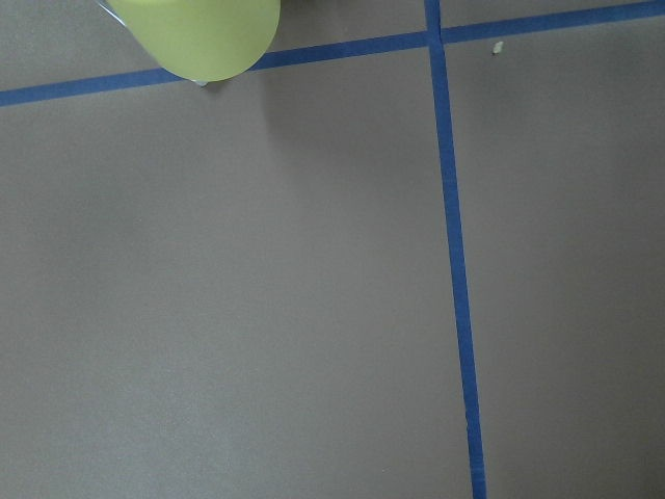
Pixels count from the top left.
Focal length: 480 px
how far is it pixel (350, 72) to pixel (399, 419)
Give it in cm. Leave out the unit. 24.4
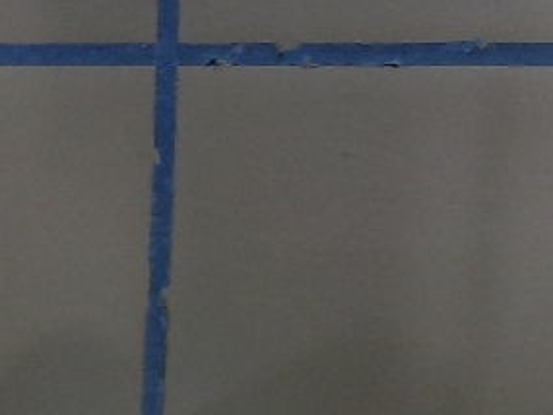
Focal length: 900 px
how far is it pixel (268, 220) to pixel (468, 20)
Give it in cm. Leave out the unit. 11.8
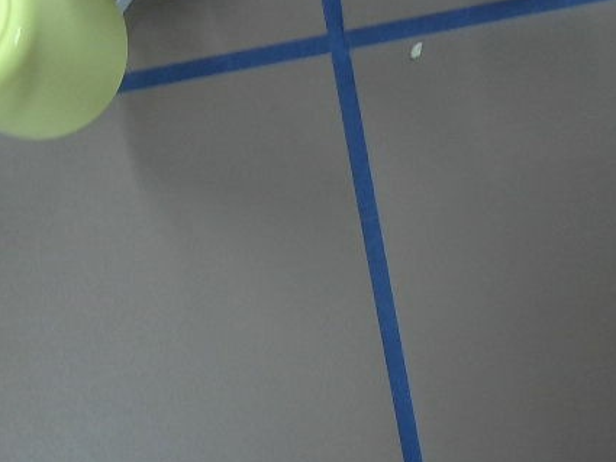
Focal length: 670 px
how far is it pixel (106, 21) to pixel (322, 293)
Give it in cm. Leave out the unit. 18.0
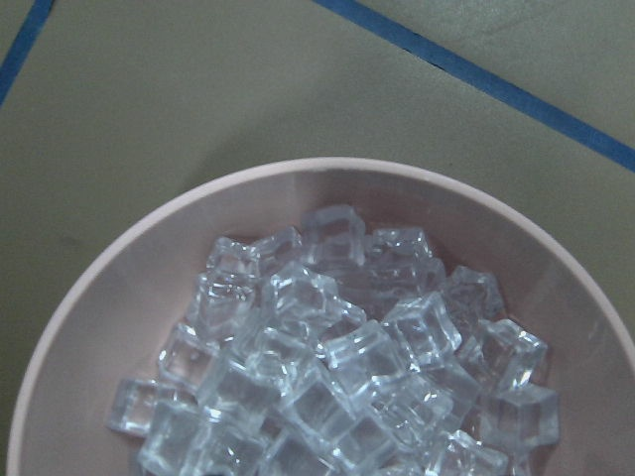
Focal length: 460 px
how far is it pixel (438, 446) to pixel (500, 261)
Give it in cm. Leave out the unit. 7.7
